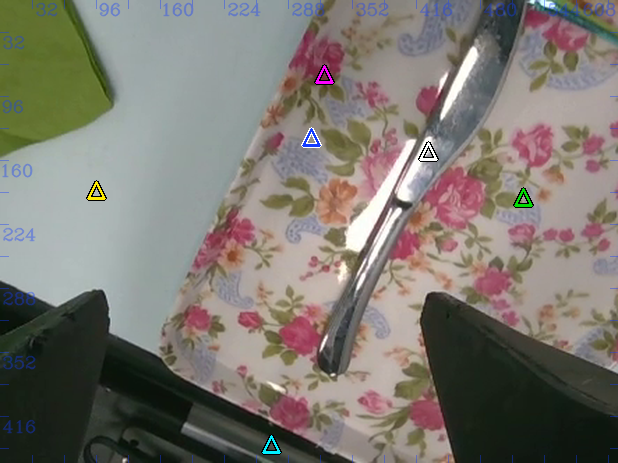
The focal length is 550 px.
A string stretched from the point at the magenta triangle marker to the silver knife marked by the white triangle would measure 6.0 cm.
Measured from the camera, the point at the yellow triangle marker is 29.6 cm away.
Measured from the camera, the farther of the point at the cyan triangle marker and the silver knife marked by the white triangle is the point at the cyan triangle marker.
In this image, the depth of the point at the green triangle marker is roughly 26.6 cm.
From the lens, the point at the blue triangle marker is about 26.5 cm away.
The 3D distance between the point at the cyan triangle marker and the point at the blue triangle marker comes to 21.2 cm.
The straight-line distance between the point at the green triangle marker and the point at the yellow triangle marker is 22.2 cm.
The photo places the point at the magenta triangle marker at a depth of 25.2 cm.
